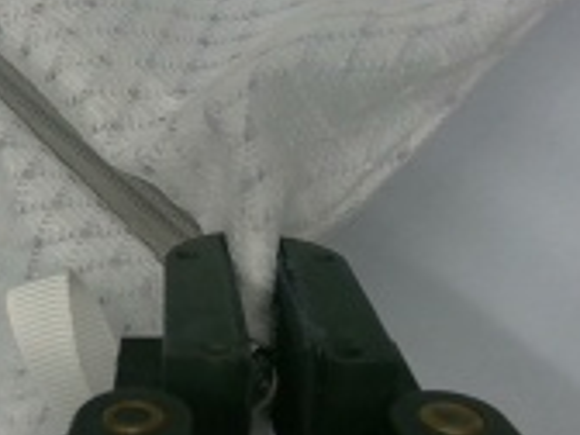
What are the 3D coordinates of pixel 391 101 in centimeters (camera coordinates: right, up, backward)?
(1.6, 1.8, -12.6)

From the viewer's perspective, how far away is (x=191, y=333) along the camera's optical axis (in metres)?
0.080

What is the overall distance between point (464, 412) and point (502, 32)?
7.5 cm

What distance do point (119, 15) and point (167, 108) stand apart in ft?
0.090

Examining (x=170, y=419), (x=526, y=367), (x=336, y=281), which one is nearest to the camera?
(x=170, y=419)

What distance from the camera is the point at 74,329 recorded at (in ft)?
0.347

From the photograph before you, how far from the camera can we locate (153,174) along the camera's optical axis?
12.4cm

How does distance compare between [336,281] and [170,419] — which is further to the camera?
[336,281]

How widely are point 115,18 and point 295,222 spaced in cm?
5.8

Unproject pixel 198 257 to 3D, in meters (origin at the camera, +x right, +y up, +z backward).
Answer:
(-0.012, -0.005, -0.098)

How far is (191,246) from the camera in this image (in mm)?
101

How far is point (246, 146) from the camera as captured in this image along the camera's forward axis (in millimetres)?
109

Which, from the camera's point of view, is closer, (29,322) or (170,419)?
(170,419)

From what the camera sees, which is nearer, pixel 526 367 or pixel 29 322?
pixel 29 322

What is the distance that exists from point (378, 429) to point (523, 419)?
8.9 cm

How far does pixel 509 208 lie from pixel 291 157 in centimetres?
6.4

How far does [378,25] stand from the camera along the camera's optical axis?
0.393 feet

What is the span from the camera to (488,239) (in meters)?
0.160

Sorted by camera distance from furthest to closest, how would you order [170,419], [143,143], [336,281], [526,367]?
[526,367] → [143,143] → [336,281] → [170,419]

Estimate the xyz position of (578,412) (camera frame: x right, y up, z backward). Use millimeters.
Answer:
(56, -38, -154)

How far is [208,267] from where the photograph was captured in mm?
95

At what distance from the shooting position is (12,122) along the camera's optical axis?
0.469ft
